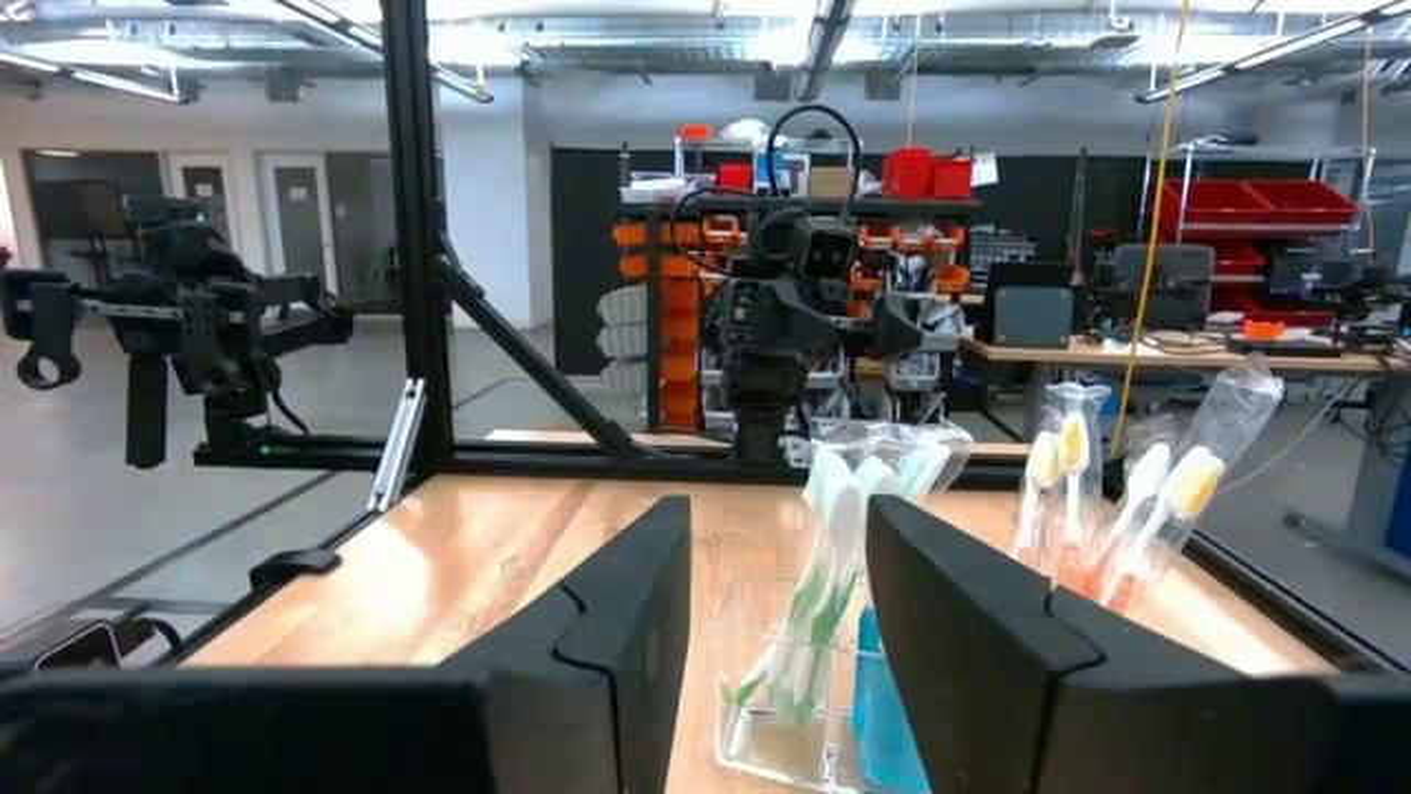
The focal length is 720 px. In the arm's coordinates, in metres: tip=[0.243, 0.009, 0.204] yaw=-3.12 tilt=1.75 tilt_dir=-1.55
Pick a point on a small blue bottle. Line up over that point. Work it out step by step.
Small blue bottle: pixel (878, 709)
Where the gripper would land: below the picture
Gap right in the picture ≈ 0.069 m
Gap up in the picture ≈ 0.197 m
Picture right, in the arm's axes = (cos(yaw), sin(yaw)) = (cos(-3.12), sin(-3.12)) = (-1.000, -0.022)
Picture up, in the arm's axes = (-sin(yaw), cos(yaw)) = (0.022, -1.000)
Move = gap right × picture right + gap up × picture up = 0.069 × (-1.000, -0.022) + 0.197 × (0.022, -1.000) = (-0.065, -0.199) m
Target = tip + move = (0.243, 0.009) + (-0.065, -0.199) = (0.178, -0.190) m
Length of the move = √((-0.065)² + (-0.199)²) = 0.209 m
Lined up already (within 0.02 m)? 0.209 ≥ 0.02, so no
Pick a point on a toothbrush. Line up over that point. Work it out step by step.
Toothbrush: pixel (1187, 488)
Where the gripper would land: below the picture
Gap right in the picture ≈ 0.203 m
Gap up in the picture ≈ 0.202 m
Picture right, in the arm's axes = (cos(yaw), sin(yaw)) = (cos(-3.12), sin(-3.12)) = (-1.000, -0.022)
Picture up, in the arm's axes = (-sin(yaw), cos(yaw)) = (0.022, -1.000)
Move = gap right × picture right + gap up × picture up = 0.203 × (-1.000, -0.022) + 0.202 × (0.022, -1.000) = (-0.199, -0.206) m
Target = tip + move = (0.243, 0.009) + (-0.199, -0.206) = (0.044, -0.197) m
Length of the move = √((-0.199)² + (-0.206)²) = 0.286 m
Lined up already (within 0.02 m)? 0.286 ≥ 0.02, so no
